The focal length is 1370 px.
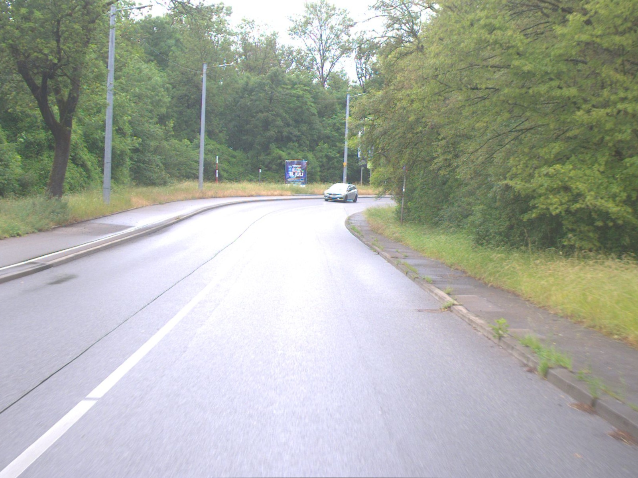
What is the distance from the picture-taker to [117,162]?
60.9m

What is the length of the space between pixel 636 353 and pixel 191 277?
1371cm

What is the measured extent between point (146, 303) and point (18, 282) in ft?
14.9

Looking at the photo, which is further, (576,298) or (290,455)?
(576,298)

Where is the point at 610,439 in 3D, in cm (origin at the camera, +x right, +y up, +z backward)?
(203, -139, -952)

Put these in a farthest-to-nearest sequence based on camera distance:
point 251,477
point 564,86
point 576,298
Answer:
point 564,86, point 576,298, point 251,477

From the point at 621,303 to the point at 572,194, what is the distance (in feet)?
27.4

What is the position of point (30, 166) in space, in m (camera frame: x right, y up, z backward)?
(-12.93, 3.23, -61.20)

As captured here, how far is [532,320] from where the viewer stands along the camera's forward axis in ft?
59.7

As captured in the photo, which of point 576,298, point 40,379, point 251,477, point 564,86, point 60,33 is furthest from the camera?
point 60,33

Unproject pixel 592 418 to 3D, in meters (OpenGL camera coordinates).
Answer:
(2.11, -1.37, -10.55)

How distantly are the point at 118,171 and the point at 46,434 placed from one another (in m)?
52.4

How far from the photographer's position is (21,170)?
195ft

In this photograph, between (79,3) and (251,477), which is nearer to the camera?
(251,477)

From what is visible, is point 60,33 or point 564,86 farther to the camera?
point 60,33

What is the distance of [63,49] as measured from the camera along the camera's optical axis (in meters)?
43.5

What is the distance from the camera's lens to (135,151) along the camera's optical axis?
75042mm

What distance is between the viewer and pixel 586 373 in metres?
12.6

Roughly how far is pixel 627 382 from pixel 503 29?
14983 mm

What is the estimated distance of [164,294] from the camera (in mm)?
22091

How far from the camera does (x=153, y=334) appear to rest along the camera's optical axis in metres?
15.8

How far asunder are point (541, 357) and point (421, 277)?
48.4 ft

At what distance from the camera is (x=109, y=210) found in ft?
180
